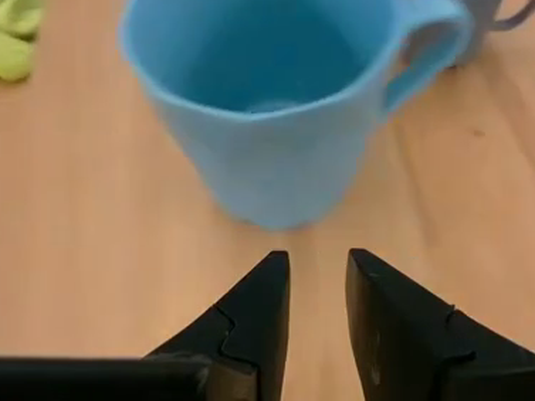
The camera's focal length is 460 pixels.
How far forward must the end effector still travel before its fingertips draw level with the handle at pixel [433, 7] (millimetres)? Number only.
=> 70
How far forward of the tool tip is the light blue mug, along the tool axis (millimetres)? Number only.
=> 98
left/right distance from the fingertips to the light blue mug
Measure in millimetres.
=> left by 13
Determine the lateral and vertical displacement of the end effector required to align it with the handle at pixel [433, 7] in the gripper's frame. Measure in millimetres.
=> right by 42, up by 61
